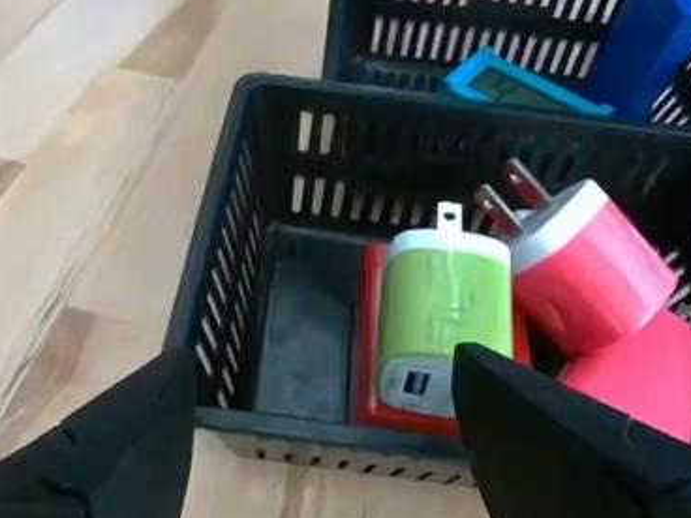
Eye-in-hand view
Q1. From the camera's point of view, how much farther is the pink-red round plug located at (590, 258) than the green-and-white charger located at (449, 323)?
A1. Around 2.0 centimetres

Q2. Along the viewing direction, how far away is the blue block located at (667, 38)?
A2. Around 23.0 centimetres

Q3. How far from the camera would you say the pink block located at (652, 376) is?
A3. Around 15.1 centimetres

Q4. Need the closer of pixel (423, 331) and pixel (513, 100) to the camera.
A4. Pixel (423, 331)

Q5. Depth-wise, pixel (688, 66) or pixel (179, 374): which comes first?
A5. Pixel (179, 374)

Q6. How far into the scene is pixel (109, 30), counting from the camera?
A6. Around 28.2 centimetres

